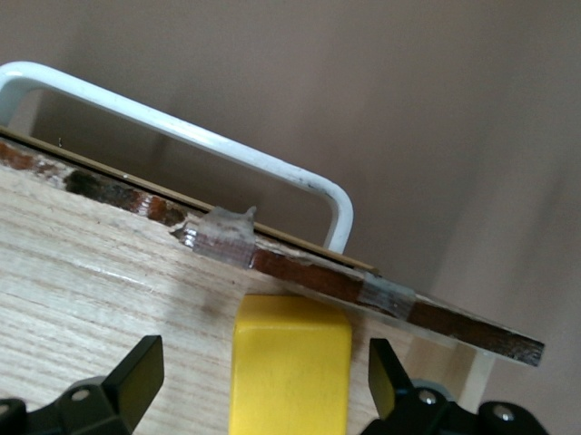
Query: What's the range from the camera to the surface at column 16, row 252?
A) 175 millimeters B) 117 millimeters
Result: A) 175 millimeters
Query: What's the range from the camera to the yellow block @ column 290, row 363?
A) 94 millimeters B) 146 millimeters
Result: B) 146 millimeters
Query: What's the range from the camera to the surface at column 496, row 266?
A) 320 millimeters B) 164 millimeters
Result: A) 320 millimeters
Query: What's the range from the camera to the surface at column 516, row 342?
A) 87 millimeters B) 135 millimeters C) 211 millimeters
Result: B) 135 millimeters
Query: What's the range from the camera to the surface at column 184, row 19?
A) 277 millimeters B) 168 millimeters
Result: A) 277 millimeters
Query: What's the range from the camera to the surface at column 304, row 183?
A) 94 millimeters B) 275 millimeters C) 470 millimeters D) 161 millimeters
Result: D) 161 millimeters
